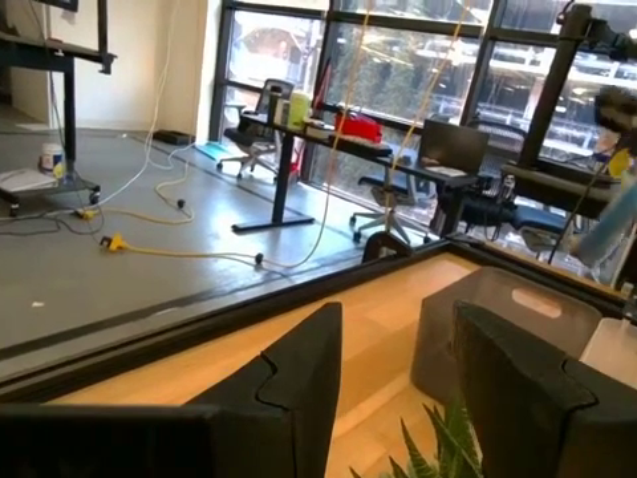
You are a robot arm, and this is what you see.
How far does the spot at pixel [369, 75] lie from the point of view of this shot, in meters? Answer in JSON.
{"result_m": 4.02}
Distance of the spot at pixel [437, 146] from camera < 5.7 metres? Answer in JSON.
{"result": true}
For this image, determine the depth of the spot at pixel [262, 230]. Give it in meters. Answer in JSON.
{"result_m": 3.36}
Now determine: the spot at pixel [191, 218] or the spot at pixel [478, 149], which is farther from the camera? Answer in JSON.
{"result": "spot at pixel [191, 218]"}
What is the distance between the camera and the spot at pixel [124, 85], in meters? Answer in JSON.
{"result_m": 4.83}
